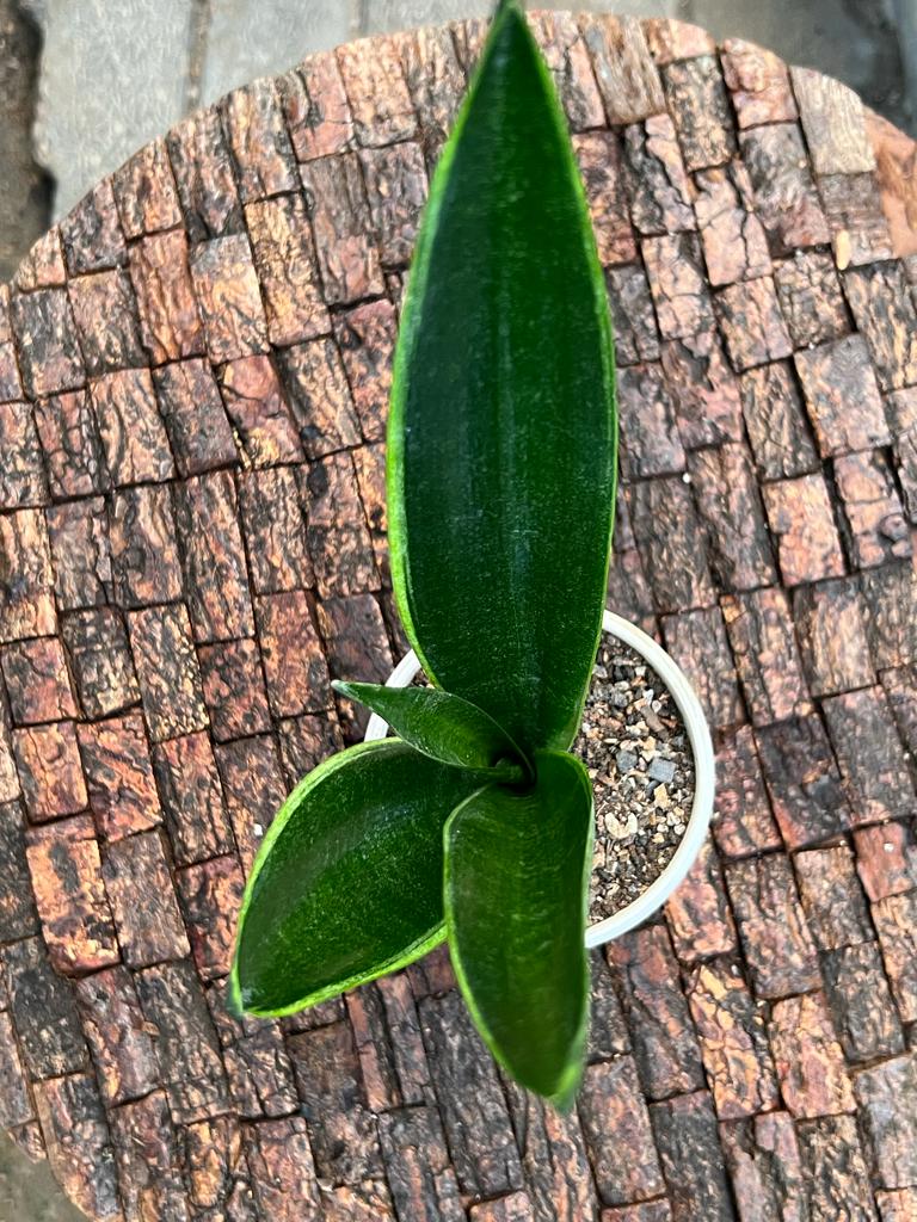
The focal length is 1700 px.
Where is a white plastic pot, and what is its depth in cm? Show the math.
Pixel: (697, 748)
Edges: (411, 650), (695, 858)
Apparent span = sqrt((695 - 411)^2 + (858 - 650)^2) = 352 px
True span ≈ 11.2 cm
Distance = focal length * true span / apparent span = 1700 * 11.2 / 352 = 54.1 cm
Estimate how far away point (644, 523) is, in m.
0.594
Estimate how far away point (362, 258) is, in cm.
60.5
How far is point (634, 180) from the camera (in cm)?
60.1
